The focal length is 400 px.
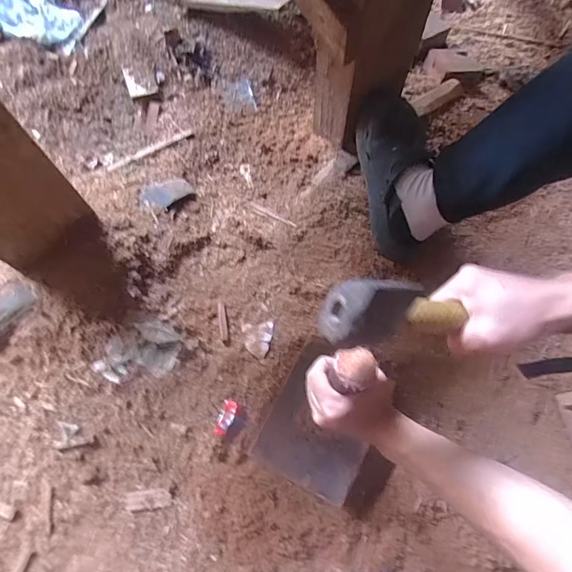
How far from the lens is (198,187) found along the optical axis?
0.72 metres

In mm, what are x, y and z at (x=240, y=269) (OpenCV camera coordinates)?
(-75, -28, 660)

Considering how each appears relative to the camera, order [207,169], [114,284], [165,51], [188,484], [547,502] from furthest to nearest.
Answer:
[165,51]
[207,169]
[114,284]
[188,484]
[547,502]

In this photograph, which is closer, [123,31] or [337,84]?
[337,84]

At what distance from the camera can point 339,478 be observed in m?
0.51

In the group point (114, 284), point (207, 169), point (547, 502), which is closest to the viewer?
point (547, 502)

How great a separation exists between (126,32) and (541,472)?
1.08 metres

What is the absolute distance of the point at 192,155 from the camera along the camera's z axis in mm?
728

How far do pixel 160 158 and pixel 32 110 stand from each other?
0.984ft

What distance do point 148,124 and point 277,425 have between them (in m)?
0.61

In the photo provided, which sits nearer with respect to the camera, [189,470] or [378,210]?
[189,470]

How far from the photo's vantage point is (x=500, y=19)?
0.88m

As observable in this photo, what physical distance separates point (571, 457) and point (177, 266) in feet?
2.16

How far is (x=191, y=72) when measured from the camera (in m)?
0.80

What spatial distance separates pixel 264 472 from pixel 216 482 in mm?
67

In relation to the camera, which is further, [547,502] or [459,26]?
[459,26]

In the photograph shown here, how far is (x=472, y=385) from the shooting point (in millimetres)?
600

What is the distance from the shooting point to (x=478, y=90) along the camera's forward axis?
79.5 cm

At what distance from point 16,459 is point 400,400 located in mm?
566

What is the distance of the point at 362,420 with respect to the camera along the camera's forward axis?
38.7 centimetres

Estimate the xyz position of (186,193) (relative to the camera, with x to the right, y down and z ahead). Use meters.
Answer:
(-0.170, -0.157, 0.675)

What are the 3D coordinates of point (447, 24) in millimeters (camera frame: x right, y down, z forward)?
(360, -583, 883)

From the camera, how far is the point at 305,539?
0.53 m
